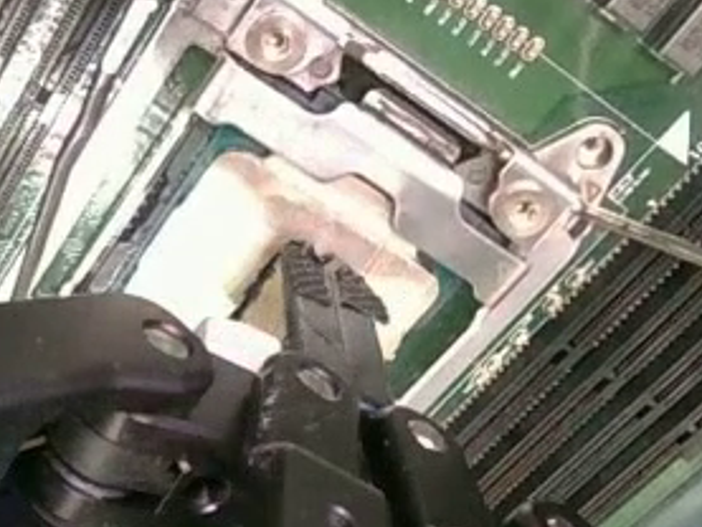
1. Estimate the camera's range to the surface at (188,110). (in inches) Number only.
6.0
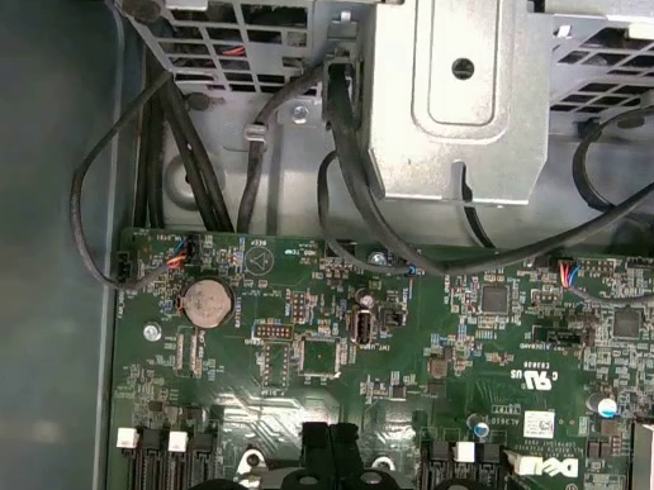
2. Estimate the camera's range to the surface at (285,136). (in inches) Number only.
9.1
